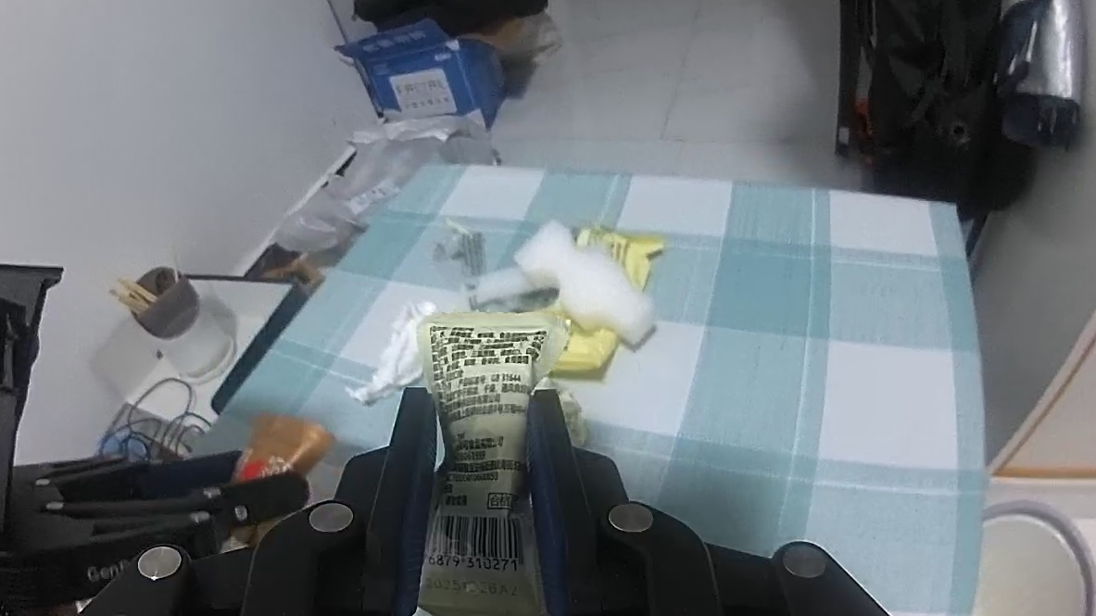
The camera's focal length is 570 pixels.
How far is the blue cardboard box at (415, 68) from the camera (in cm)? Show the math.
Actual size: about 37.3 cm
Endpoints: (355, 64), (502, 76)
Apparent size = sqrt((502 - 355)^2 + (76 - 64)^2) = 147 px
Distance from the camera = focal length * actual size / apparent size = 570 * 37.3 / 147 = 144.6 cm
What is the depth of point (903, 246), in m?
0.277
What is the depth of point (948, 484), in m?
0.175
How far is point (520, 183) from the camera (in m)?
0.438
